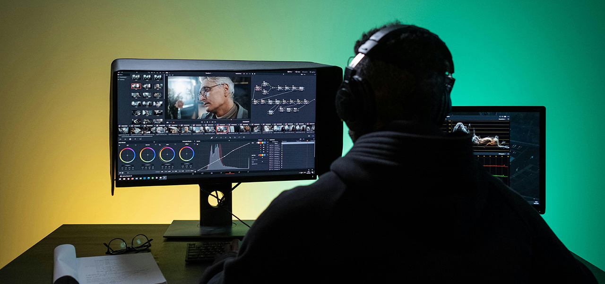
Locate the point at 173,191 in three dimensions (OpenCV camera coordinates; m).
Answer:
(-0.61, 0.23, 2.02)

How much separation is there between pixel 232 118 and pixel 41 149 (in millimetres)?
1075

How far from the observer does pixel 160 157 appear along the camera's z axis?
4.44ft

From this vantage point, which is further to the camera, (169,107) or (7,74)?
(7,74)

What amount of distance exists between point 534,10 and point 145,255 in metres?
2.00

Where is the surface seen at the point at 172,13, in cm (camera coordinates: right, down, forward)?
(-59, -59, 194)

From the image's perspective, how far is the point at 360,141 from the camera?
682 millimetres

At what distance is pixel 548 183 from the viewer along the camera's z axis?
2.06 m

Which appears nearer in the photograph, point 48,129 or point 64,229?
point 64,229

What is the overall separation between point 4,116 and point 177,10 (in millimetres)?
892

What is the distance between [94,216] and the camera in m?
1.99

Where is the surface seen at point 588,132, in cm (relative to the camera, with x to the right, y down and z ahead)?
(138, -4, 205)

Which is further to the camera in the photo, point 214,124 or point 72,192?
point 72,192

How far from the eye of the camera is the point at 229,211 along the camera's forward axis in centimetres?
147

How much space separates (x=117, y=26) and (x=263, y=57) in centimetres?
67

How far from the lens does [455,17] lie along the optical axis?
2041mm

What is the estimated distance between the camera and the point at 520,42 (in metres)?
2.05

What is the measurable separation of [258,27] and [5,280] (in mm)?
1395

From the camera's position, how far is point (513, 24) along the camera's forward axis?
2045mm

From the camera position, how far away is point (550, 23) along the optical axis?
2.03 metres

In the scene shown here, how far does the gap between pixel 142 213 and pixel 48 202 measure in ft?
1.34
